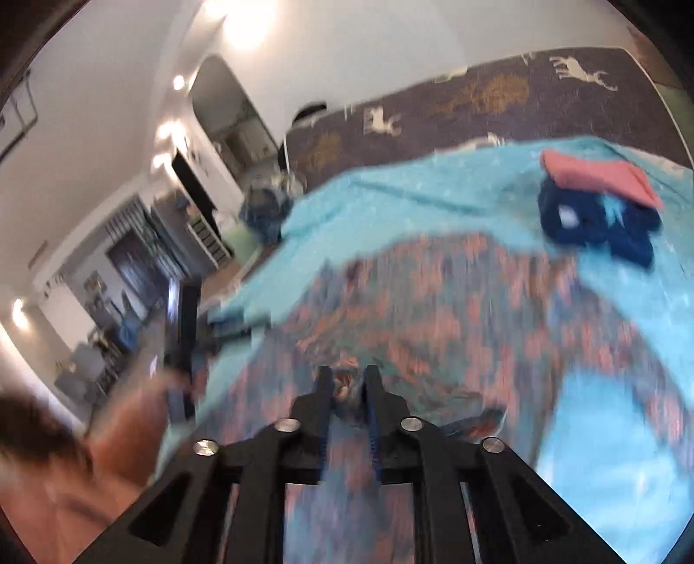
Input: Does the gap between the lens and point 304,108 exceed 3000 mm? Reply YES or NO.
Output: NO
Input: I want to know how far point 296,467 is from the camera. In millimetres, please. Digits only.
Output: 66
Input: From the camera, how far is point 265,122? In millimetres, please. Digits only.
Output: 1617
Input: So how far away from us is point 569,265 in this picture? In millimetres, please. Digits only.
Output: 217
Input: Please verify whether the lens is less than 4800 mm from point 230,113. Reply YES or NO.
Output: YES
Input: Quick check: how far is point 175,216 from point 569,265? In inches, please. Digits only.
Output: 181
